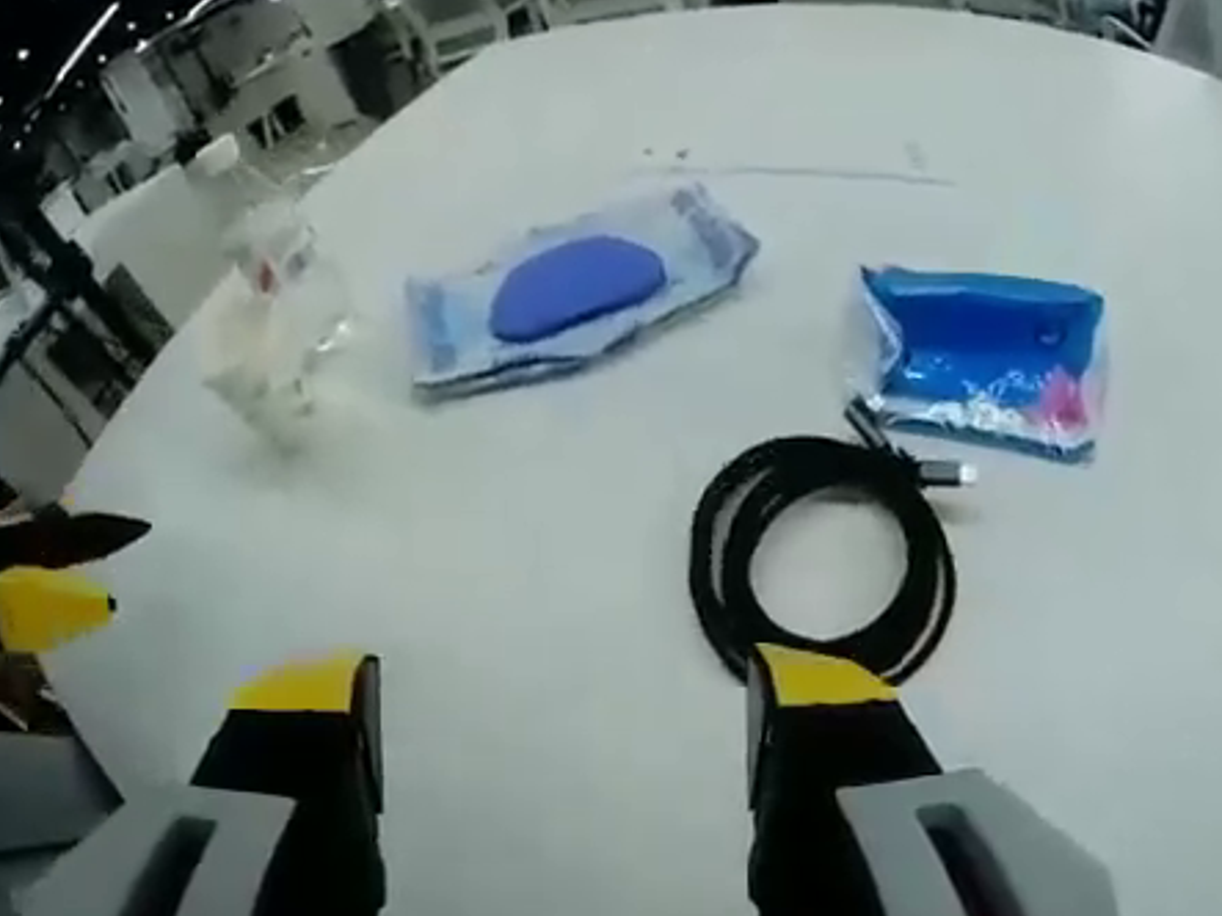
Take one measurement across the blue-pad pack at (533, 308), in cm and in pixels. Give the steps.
Real size ≈ 21.0 cm
Endpoints: (415, 356), (741, 226)
Size in pixels = √((741 - 415)² + (356 - 226)²) = 351 px
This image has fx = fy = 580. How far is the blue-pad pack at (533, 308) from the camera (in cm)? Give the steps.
Depth = focal length · real size / size in pixels = 580 · 21.0 / 351 = 34.7 cm
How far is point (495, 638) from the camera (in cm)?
23.4
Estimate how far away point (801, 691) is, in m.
0.081
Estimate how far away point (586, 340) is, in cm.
32.4
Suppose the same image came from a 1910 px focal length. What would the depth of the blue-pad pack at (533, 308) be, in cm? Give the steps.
Depth = focal length · real size / size in pixels = 1910 · 21.0 / 351 = 114.3 cm
